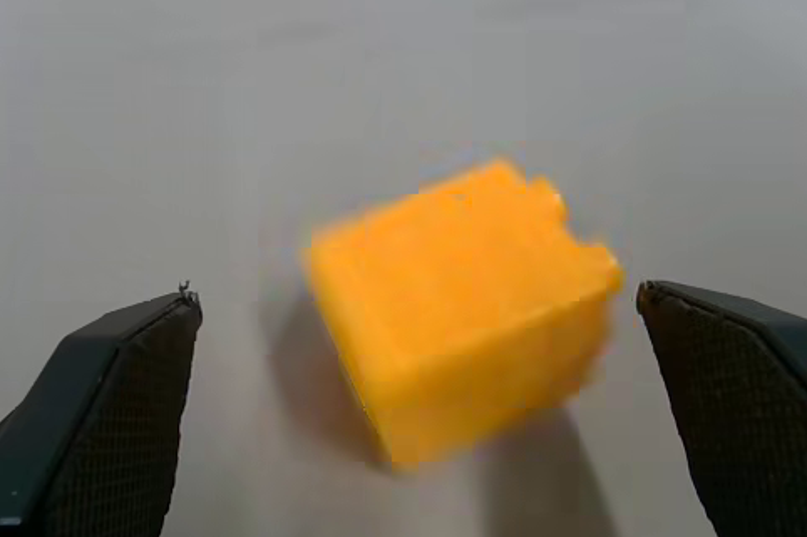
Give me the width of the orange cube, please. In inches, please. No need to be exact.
2 inches.

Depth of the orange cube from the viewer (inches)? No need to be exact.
4 inches.

